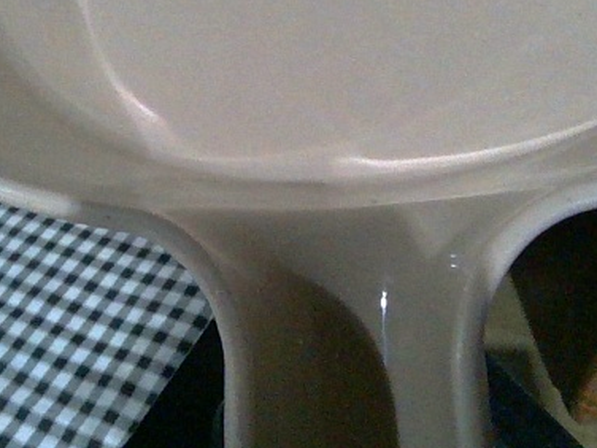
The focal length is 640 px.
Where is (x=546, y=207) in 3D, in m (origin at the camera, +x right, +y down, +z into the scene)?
(0.029, -0.002, 0.076)

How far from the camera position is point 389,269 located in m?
0.084

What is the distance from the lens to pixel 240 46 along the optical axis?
149mm

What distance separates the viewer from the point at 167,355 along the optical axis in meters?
0.460

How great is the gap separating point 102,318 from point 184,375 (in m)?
0.432

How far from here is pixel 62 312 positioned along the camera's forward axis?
0.488 meters

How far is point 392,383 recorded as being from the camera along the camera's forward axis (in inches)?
3.06

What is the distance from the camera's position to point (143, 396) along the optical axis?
442mm

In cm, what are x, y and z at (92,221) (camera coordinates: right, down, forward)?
(-2.7, 0.0, 8.3)

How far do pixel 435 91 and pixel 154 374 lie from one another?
0.364 meters

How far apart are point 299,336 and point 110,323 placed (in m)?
0.428

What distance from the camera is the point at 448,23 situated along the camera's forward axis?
141 mm

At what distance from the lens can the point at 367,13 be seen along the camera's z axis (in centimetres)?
14.4

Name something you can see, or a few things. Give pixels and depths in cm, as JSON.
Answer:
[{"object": "pale pink dustpan", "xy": [370, 24], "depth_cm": 14.3}]

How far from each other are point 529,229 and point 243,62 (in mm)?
91

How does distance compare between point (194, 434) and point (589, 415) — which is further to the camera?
point (589, 415)

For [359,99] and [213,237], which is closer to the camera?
[213,237]

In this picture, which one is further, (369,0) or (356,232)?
(369,0)
